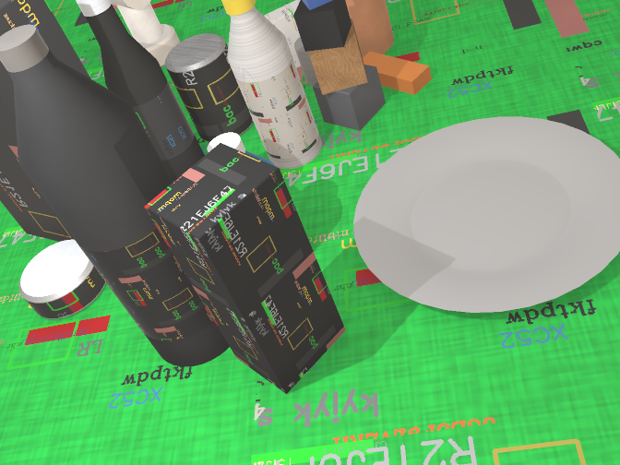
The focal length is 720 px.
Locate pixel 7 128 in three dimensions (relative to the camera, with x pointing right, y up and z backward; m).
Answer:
(-0.284, 0.097, -0.673)

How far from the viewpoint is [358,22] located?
866 mm

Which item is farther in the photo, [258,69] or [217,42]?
[217,42]

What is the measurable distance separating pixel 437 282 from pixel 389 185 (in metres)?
0.137

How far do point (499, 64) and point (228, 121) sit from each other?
32.0 centimetres

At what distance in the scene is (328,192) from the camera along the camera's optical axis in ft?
2.457

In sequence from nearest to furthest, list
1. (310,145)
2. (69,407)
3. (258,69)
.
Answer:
(69,407) → (258,69) → (310,145)

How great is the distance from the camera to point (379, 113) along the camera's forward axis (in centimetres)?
82.0

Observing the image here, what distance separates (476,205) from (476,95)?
0.580 ft

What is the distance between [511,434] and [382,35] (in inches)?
21.44

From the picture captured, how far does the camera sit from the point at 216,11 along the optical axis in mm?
1123

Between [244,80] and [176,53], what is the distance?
0.468ft

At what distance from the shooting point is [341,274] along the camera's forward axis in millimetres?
664

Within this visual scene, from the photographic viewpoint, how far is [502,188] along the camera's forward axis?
0.676 m

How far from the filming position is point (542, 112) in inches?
29.21

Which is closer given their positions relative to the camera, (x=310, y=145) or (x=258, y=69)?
(x=258, y=69)

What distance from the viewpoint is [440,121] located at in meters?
0.778

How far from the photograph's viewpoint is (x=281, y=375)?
0.575 meters

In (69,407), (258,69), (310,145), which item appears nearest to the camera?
(69,407)

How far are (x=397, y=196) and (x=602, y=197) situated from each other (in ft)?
0.608

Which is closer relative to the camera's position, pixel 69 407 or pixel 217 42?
pixel 69 407

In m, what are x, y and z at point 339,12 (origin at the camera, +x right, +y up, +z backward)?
(0.029, 0.223, -0.728)

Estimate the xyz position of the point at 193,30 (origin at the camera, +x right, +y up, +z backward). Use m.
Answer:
(-0.179, 0.309, -1.099)
